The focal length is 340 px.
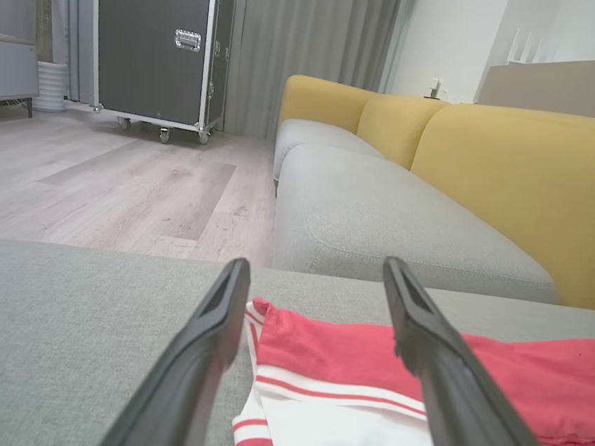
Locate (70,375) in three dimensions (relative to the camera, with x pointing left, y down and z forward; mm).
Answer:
(145, 97, 215)

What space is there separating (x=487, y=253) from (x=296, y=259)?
0.39 metres

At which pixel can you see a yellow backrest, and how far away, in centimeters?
(566,191), 74.9 centimeters

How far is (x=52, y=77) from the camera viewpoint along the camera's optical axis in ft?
8.56

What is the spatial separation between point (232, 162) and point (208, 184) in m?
0.61

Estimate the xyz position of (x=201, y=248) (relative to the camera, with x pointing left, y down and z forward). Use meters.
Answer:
(0.330, 0.087, 1.187)

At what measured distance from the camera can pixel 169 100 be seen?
7.816 ft

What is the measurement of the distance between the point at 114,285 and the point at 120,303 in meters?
0.03

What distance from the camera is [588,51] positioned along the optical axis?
1.40m

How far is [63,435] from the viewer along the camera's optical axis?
0.18 metres

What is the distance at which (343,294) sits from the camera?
1.260 ft

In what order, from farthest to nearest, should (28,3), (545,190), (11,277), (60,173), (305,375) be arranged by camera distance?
(28,3)
(60,173)
(545,190)
(11,277)
(305,375)

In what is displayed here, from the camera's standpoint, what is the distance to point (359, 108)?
2.67 metres

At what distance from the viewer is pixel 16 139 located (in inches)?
75.29

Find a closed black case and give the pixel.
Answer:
(157,47)

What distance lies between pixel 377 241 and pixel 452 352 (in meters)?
0.57

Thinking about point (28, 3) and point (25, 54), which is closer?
point (25, 54)

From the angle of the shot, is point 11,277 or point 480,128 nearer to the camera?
point 11,277

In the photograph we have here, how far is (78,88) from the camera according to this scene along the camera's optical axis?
335.0 cm
